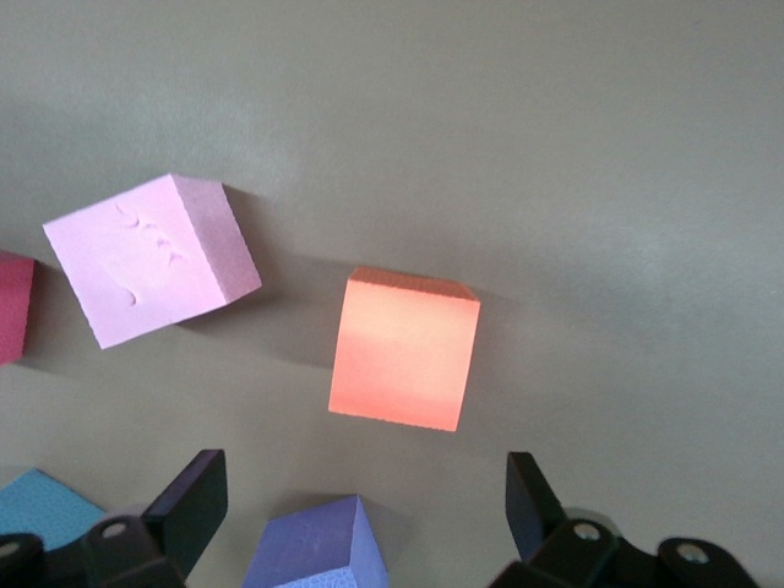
In a mirrored copy of the camera image, which side of the purple block at (322, 545) would the light blue block at (42, 507) appear on: left or right?
Right
Splitting the picture with one vertical line so the light blue block at (42, 507) and the purple block at (322, 545) land on different sides, which side gets the light blue block at (42, 507): right or left?
Left
Which half of a non-mirrored copy of this photo contains the pink cube at (153, 256), left or right?
Left
To pan the camera from the pink cube at (153, 256) toward the orange cube at (407, 325), which way should it turn, right or left?
Right
